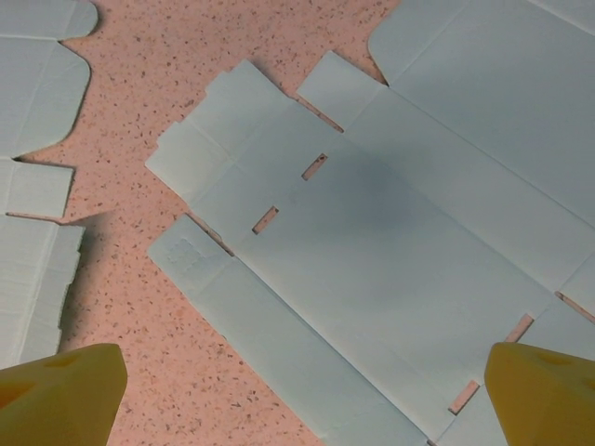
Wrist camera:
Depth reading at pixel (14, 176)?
The depth is 0.260 meters.
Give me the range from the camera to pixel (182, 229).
Around 0.231 meters.
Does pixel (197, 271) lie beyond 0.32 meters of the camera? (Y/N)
N
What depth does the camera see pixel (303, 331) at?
It's roughly 0.206 meters from the lens.
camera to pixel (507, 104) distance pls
It's 0.219 meters away.
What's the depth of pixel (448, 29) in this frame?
It's 0.236 meters away.
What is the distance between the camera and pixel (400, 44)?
0.239 meters.
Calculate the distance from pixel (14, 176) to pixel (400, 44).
0.286 meters or so.
